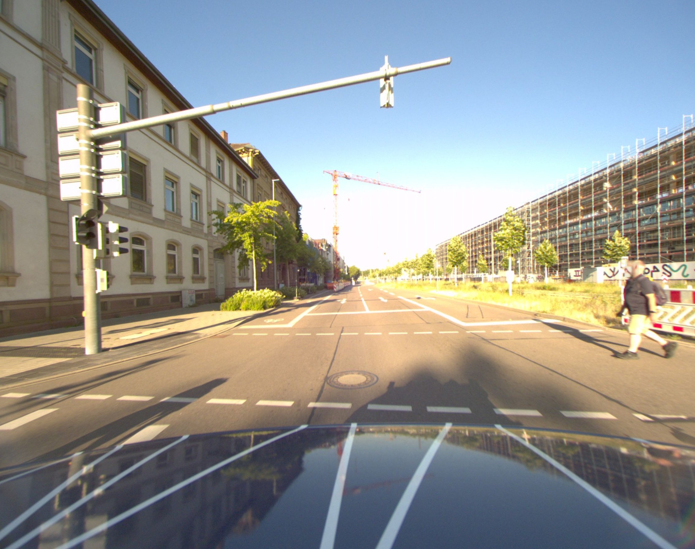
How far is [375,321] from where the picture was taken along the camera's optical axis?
10.8m

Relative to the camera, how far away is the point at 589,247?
2111 inches

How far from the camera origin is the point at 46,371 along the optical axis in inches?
229

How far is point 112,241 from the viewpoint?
6.91m

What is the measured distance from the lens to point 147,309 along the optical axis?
45.9ft

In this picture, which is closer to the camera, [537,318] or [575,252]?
[537,318]

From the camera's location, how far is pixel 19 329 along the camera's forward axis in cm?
864

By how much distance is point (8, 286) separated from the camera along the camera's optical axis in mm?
8451

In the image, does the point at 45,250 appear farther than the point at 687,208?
No

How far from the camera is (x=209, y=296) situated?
19.6 meters

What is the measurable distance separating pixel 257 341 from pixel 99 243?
4.52 metres

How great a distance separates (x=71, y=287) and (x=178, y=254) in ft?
21.0

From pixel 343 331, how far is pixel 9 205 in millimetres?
10633

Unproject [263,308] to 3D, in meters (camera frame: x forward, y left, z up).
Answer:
(15.72, 4.65, -1.93)

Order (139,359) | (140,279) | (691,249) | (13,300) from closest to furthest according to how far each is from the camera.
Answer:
(139,359) < (13,300) < (140,279) < (691,249)

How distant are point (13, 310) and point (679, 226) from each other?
210 ft

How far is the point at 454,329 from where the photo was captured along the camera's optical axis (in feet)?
28.6

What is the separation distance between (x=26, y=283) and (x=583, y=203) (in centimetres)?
7527

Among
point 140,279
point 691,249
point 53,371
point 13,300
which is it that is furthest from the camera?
point 691,249

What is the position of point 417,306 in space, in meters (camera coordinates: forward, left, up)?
(15.08, -3.85, -1.79)

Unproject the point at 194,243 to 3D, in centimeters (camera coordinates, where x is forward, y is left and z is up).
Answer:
(1817, 974, 192)

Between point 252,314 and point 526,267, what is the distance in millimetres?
80808

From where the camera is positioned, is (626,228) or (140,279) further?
(626,228)
